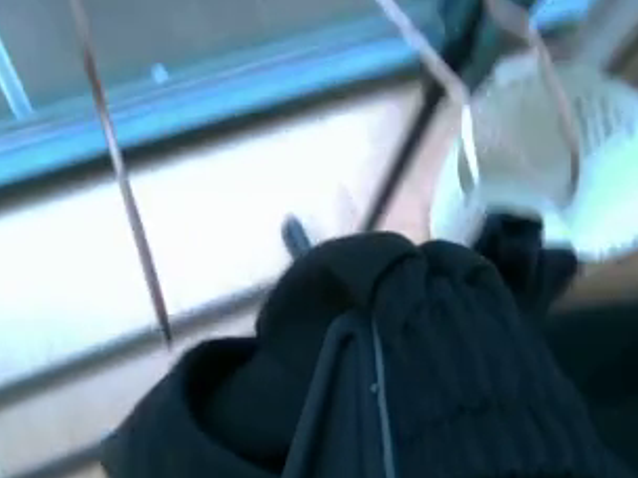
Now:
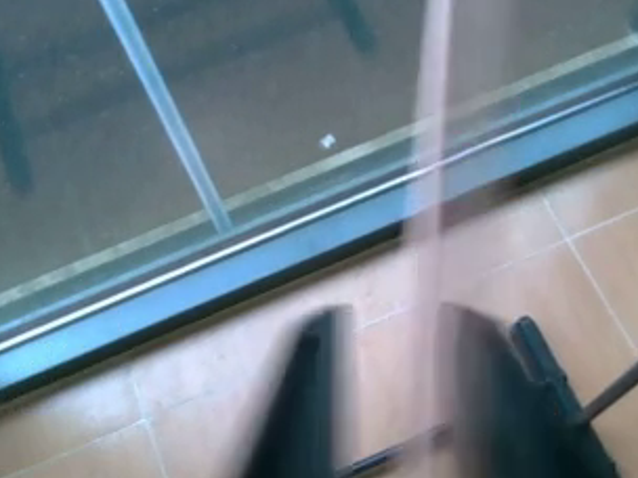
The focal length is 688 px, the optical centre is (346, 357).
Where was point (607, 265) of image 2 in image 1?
[366, 181]
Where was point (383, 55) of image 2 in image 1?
out of view
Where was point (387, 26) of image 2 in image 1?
out of view
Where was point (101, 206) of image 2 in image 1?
out of view
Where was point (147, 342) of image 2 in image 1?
out of view
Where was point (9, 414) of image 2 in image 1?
out of view
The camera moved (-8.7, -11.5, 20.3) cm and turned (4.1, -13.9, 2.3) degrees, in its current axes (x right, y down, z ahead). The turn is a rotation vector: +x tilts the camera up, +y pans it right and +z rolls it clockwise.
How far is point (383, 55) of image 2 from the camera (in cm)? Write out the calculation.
Same point in image 1: out of view, so can't triangulate
Depth ≈ 92.4 cm
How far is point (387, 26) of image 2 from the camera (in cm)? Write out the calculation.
Same point in image 1: out of view, so can't triangulate
Depth ≈ 87.2 cm
